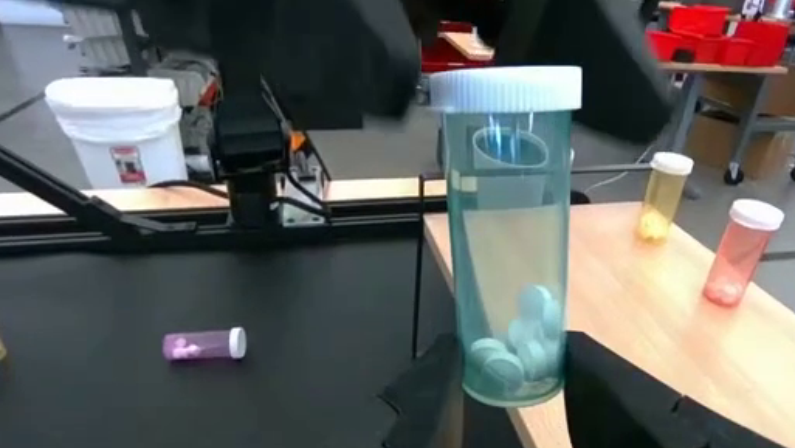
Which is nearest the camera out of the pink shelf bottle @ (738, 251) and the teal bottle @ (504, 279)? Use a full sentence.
Weighing the pink shelf bottle @ (738, 251) against the teal bottle @ (504, 279) for camera distance, the nearer is the teal bottle.
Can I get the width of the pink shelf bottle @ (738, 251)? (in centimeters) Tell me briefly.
Measured across, the pink shelf bottle @ (738, 251) comes to 2.4 centimeters.
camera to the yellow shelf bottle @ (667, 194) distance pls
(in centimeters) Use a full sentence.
The distance between the lens and the yellow shelf bottle @ (667, 194) is 35.0 centimeters.
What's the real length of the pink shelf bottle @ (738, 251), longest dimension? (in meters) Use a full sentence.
The estimated length of the pink shelf bottle @ (738, 251) is 0.064 meters.
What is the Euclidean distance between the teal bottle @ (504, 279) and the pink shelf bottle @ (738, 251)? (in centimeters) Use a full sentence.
The vector from the teal bottle @ (504, 279) to the pink shelf bottle @ (738, 251) has a length of 24.7 centimeters.
